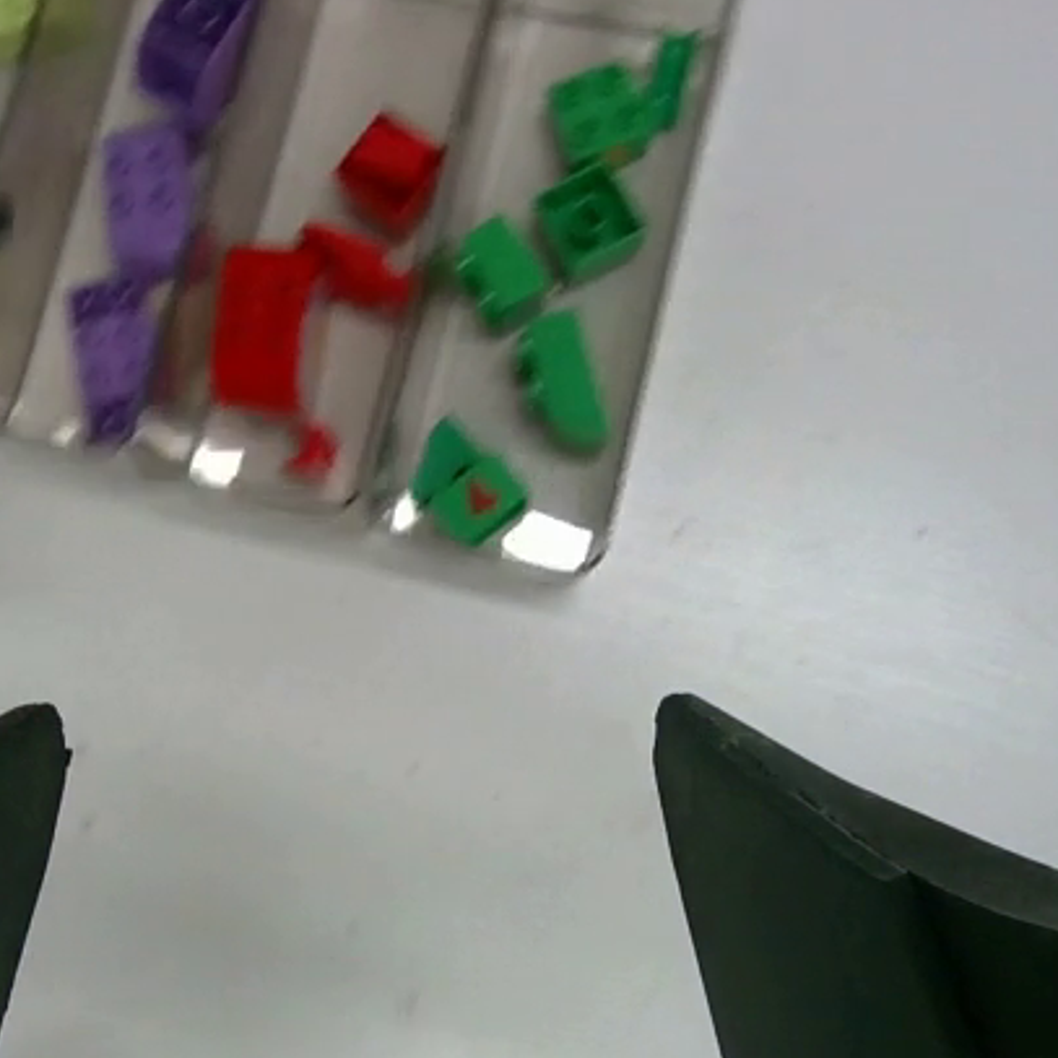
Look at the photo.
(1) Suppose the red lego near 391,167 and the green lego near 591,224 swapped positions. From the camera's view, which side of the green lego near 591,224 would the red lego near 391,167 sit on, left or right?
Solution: right
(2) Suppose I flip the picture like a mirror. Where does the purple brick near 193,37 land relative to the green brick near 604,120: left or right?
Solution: right
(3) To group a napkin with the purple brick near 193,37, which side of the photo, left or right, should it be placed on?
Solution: left
